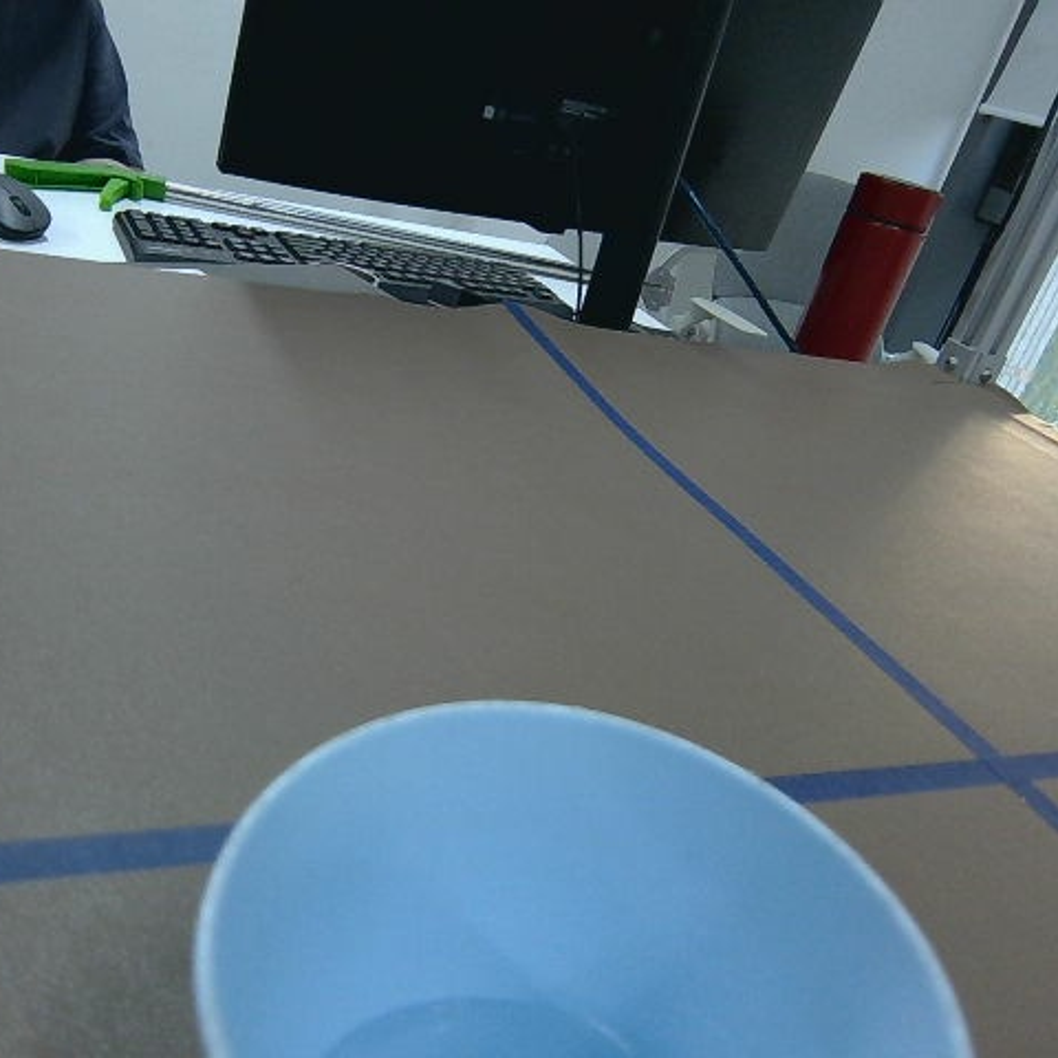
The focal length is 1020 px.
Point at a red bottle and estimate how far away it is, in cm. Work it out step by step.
Pixel: (889, 219)
Edges: (827, 254), (902, 285)
Apparent size = sqrt((902 - 827)^2 + (285 - 254)^2) = 81 px
Physical size: about 6.1 cm
Distance from the camera = focal length * physical size / apparent size = 1020 * 6.1 / 81 = 76.8 cm
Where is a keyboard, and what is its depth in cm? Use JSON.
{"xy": [236, 243], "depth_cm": 93.1}
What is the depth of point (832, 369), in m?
0.692
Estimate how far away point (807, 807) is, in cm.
27.1
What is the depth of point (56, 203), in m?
0.978
